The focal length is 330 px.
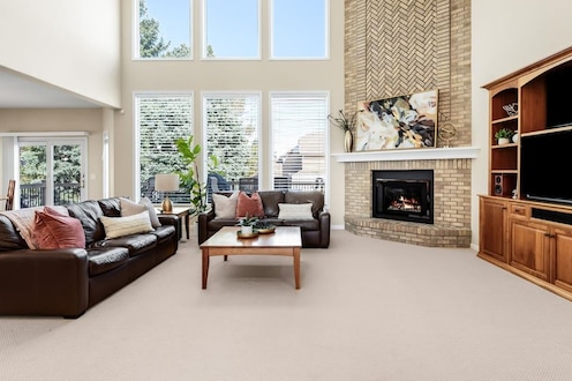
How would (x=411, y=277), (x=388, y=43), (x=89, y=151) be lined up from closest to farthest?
(x=411, y=277) → (x=388, y=43) → (x=89, y=151)

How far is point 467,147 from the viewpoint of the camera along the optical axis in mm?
5244

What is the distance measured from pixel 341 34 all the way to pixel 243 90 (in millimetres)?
2435

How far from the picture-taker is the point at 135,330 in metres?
2.76

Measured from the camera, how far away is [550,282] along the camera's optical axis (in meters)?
3.48

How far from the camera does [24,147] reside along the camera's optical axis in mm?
8195

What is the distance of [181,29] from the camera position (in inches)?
286

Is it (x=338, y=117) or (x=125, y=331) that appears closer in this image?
(x=125, y=331)

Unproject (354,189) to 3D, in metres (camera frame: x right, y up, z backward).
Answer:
(1.45, 0.02, -6.94)

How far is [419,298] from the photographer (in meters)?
3.31

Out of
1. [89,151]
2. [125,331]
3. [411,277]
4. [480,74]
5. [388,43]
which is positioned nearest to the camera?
[125,331]

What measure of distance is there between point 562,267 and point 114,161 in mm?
7883

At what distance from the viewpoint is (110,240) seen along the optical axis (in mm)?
4109

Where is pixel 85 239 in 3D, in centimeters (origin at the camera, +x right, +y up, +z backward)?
(-232, -56, -398)

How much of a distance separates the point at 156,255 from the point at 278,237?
171 cm

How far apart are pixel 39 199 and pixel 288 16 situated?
731 centimetres

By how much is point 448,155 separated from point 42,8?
21.7ft

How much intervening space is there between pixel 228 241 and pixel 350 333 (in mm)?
1765

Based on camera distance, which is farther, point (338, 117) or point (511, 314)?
point (338, 117)

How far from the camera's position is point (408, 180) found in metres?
6.11

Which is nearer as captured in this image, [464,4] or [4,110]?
[464,4]

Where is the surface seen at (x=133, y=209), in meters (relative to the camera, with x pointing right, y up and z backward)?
(-2.14, -0.26, -4.76)

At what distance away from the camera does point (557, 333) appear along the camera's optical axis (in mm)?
2599
